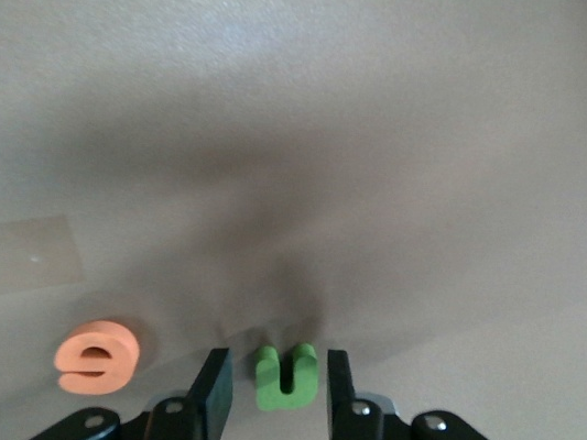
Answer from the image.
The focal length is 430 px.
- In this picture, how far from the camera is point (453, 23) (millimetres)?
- around 133 millimetres
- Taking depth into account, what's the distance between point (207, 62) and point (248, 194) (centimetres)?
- around 4.3 centimetres
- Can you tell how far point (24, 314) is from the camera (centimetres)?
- around 14.5 centimetres
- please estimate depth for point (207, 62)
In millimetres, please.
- around 128 millimetres
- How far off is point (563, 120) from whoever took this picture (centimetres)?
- around 14.7 centimetres
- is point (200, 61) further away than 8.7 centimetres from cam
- yes
